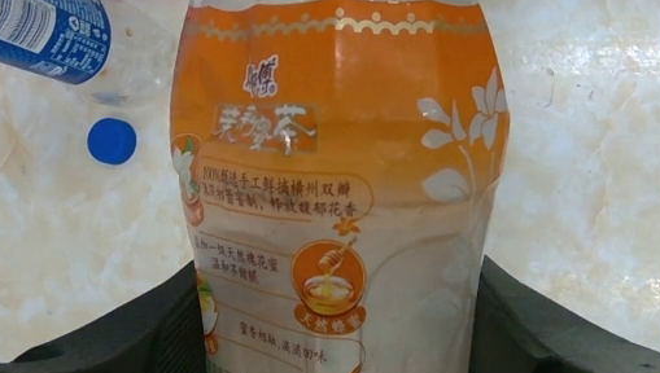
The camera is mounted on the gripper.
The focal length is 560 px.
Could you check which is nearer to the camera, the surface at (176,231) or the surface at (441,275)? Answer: the surface at (441,275)
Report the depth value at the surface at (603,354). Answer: 7.5cm
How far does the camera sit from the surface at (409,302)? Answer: 9.1cm
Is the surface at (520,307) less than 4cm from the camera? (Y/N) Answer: N
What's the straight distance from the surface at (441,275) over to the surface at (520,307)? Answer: 1.7cm
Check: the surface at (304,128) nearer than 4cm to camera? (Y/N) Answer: N
